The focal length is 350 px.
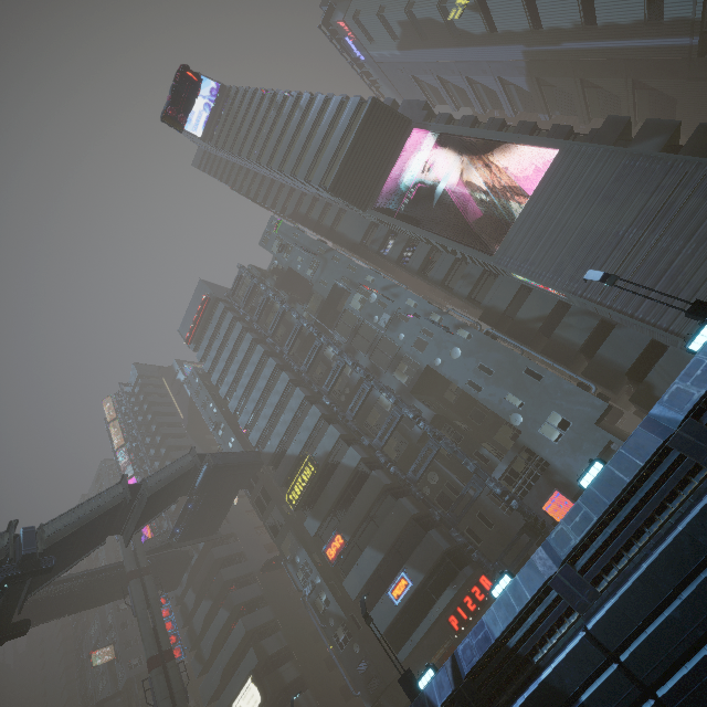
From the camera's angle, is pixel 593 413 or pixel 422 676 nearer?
pixel 422 676

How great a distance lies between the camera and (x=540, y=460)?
24.4 meters

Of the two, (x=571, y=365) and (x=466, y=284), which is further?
(x=466, y=284)

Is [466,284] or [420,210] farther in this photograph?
[420,210]

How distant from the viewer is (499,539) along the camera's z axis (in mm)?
24312

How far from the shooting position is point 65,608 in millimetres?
36562

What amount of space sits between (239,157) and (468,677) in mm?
59033

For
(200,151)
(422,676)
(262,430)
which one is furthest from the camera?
(200,151)

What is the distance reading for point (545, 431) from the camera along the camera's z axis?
2372 cm

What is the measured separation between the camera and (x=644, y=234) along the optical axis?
813 inches

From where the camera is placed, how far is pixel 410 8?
4888 centimetres

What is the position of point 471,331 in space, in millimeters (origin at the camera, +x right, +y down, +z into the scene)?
(9340, -1710, 28062)

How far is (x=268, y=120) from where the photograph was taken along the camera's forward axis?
4519cm

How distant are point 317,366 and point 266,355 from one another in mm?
6360

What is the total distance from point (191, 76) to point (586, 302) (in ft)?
107

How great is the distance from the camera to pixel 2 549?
20469 mm

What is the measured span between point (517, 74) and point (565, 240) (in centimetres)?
4160

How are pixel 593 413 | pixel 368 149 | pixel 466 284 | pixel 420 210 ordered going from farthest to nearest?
1. pixel 420 210
2. pixel 368 149
3. pixel 466 284
4. pixel 593 413

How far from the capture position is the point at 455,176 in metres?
46.5

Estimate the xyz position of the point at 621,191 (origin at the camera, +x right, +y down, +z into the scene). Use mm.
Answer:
(16482, -9957, 21750)

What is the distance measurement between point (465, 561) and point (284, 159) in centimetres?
4409

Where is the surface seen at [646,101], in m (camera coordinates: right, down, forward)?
(35.68, -30.70, 43.00)

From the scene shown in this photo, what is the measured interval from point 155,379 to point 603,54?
3330 inches
